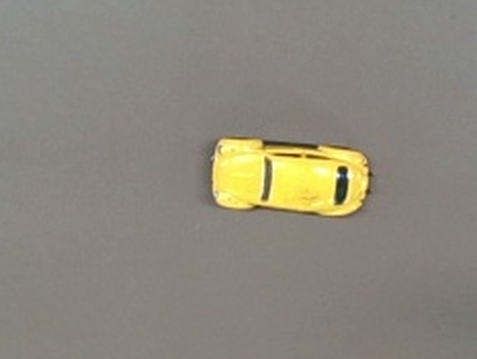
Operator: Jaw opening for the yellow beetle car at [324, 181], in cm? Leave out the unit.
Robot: 4.3
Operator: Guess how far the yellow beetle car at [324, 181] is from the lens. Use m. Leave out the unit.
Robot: 0.520
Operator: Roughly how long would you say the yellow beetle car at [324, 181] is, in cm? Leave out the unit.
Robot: 10.4
